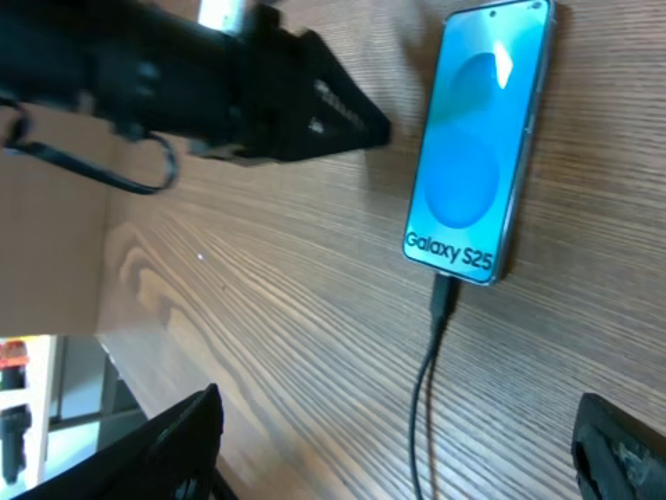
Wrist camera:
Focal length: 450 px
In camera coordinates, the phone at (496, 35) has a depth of 23 centimetres.
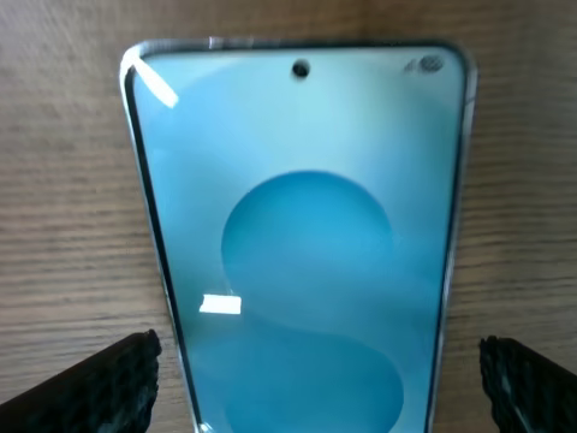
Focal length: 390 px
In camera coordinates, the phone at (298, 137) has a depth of 8 centimetres.
